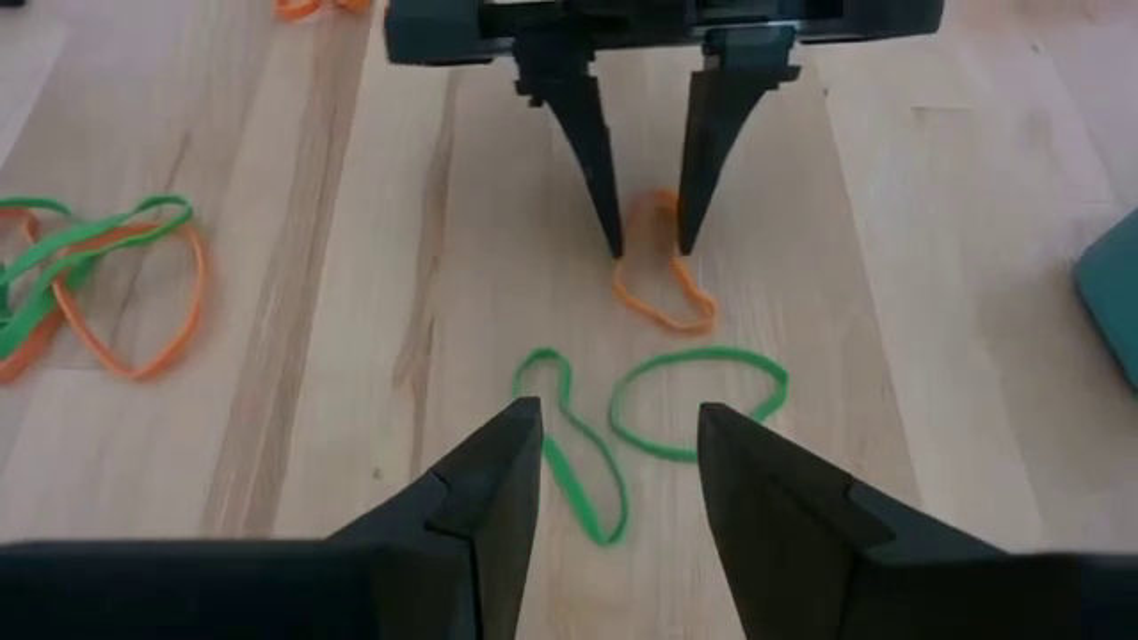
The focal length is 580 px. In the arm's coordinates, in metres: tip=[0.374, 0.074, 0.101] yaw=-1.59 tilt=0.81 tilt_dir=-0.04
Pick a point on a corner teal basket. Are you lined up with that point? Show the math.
Corner teal basket: pixel (1108, 264)
Spot straight below the gripper: (597, 505)
Gap right in the picture ~ 0.216 m
Gap up in the picture ~ 0.096 m
Picture right, in the arm's axes = (cos(yaw), sin(yaw)) = (cos(-1.59), sin(-1.59)) = (-0.019, -1.000)
Picture up, in the arm's axes = (-sin(yaw), cos(yaw)) = (1.000, -0.019)
Move = gap right * picture right + gap up * picture up = 0.216 * (-0.019, -1.000) + 0.096 * (1.000, -0.019) = (0.092, -0.218) m
Goal = tip + move = (0.374, 0.074) + (0.092, -0.218) = (0.466, -0.144) m
Length of the move = sqrt(0.092**2 + (-0.218)**2) = 0.237 m
Lined up (within 0.02 m)? 0.237 >= 0.02, so no
